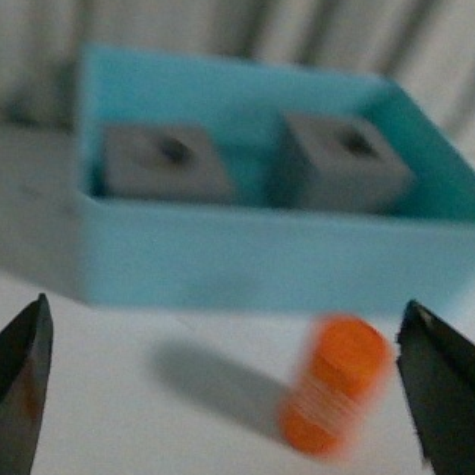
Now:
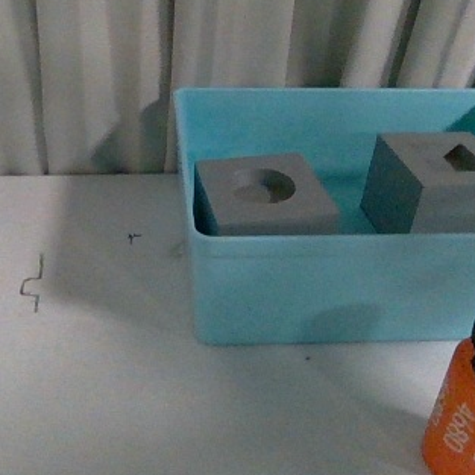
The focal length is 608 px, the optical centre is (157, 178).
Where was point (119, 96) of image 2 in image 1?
[28, 47]
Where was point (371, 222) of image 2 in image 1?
[263, 197]
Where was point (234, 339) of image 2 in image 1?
[117, 301]
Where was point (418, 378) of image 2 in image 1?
[284, 346]
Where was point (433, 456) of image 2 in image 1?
[284, 419]
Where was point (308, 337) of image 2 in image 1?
[189, 304]
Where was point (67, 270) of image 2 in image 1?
out of view
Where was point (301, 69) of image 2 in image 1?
[215, 38]
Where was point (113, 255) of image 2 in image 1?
[7, 209]
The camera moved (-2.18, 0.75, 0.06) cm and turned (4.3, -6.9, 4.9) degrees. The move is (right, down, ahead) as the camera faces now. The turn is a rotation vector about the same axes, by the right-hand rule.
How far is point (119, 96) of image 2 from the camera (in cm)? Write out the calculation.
Match in image 1: (28, 47)
Lens distortion: small
Without the rotation = (28, 47) rotated by (-4.3, 6.9, -4.9) degrees = (96, 104)
Disparity in x = 96 - 119 = -23 px
Pixels from centre = 96 - 157 = -61 px
Depth = (focal length * move right - pixels from centre * move ahead) / disparity = (608 * (-2.18) - (-61) * 0.06) / (-23) = (-1325.44 - (-3.66)) / (-23) = -1321.78 / (-23) = 57.5 cm
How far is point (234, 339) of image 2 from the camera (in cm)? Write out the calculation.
Match in image 1: (117, 301)
Lens distortion: small
Without the rotation = (117, 301) rotated by (-4.3, 6.9, -4.9) degrees = (203, 349)
Disparity in x = 203 - 234 = -31 px
Pixels from centre = 203 - 157 = 46 px
Depth = (focal length * move right - pixels from centre * move ahead) / disparity = (608 * (-2.18) - 46 * 0.06) / (-31) = (-1325.44 - 2.76) / (-31) = -1328.2 / (-31) = 42.8 cm
